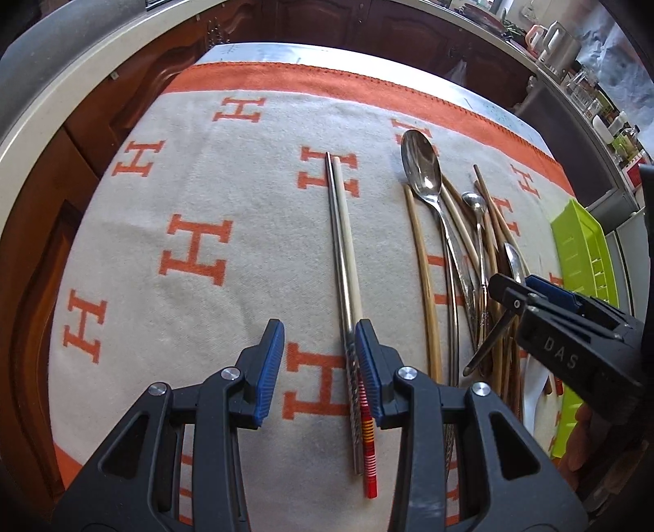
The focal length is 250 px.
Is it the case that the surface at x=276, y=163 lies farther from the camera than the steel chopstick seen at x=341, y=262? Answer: Yes
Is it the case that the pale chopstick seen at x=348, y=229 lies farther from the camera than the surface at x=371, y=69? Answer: No
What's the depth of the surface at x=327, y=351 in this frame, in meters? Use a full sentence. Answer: The estimated depth of the surface at x=327, y=351 from the camera is 0.136 meters.
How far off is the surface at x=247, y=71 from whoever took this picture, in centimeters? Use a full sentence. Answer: Relative to the camera, the surface at x=247, y=71 sits at a depth of 23.5 centimeters.
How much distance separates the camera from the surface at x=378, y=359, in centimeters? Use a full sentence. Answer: The distance from the camera to the surface at x=378, y=359 is 8.7 centimeters.
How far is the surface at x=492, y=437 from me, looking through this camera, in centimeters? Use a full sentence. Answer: The depth of the surface at x=492, y=437 is 4.3 centimeters.
